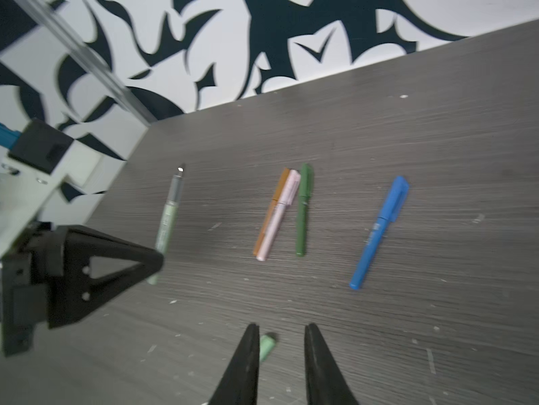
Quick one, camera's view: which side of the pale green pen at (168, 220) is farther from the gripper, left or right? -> Left
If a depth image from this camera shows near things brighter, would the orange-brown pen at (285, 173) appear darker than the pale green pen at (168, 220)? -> Yes
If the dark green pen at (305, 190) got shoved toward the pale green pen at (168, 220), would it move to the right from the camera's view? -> No
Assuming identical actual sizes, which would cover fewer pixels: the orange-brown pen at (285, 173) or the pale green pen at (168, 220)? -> The orange-brown pen
